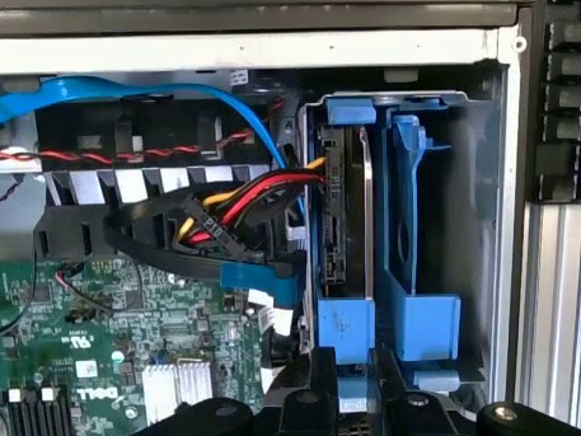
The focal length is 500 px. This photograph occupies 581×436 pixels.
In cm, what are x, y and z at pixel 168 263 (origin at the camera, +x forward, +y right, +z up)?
(16.1, -3.9, -1.5)

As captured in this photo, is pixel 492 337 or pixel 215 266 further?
pixel 492 337

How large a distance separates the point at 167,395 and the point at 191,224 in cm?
22.3

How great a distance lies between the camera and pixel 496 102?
0.177 meters

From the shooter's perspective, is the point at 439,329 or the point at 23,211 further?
the point at 23,211

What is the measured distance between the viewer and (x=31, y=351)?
33.7cm

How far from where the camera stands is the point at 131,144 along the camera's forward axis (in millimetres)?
223

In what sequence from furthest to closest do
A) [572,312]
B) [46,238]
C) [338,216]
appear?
[572,312]
[46,238]
[338,216]

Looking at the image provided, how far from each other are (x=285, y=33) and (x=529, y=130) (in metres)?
0.232

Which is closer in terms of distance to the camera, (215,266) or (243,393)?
(215,266)

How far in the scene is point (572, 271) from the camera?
0.357m

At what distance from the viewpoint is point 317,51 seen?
15.9 centimetres

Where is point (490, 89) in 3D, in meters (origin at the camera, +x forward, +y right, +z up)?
(0.177, 0.072, 0.046)

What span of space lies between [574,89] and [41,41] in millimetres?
287

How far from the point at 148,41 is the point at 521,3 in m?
0.120

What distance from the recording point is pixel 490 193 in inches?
7.51

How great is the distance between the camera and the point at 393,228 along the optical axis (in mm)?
237

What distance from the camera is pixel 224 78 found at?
0.658 ft

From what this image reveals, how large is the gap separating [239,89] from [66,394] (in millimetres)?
260

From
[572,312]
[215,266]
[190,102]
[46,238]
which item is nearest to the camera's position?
[215,266]

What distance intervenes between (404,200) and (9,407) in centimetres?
29.7

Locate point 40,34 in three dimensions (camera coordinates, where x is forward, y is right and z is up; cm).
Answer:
(15.9, -7.8, 5.7)

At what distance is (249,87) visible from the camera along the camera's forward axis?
190 millimetres
